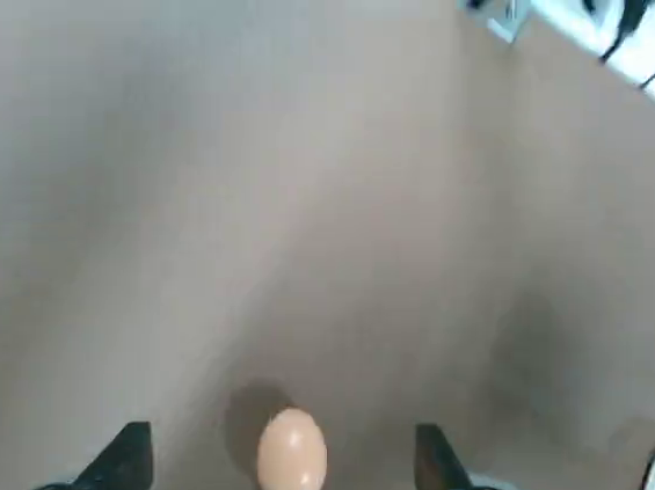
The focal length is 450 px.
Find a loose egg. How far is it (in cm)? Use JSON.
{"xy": [291, 461], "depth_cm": 24.9}
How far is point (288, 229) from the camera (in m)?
0.297
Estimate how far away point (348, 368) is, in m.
0.298
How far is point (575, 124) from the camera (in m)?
0.348
